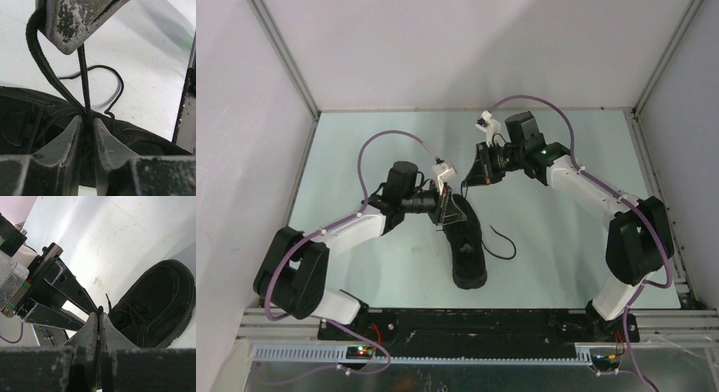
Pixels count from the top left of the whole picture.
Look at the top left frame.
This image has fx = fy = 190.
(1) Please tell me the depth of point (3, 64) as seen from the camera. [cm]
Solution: 24.2 centimetres
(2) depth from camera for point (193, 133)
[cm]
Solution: 37.8 centimetres
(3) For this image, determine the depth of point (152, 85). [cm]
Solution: 36.0 centimetres
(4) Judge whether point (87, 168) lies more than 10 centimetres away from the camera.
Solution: yes
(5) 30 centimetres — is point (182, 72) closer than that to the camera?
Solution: no
